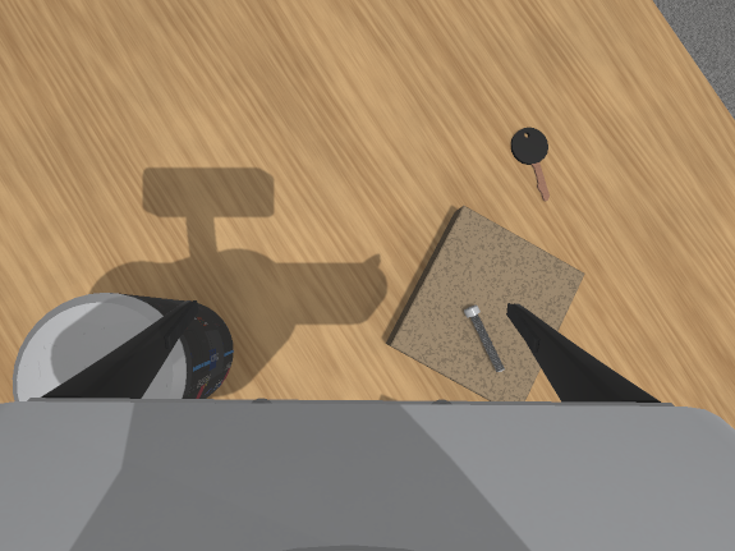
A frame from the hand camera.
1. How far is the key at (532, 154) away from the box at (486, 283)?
approx. 107 millimeters
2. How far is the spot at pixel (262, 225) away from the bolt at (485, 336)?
approx. 163 millimeters
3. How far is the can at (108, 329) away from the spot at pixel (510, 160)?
approx. 280 millimeters
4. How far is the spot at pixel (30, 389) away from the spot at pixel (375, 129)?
approx. 251 millimeters
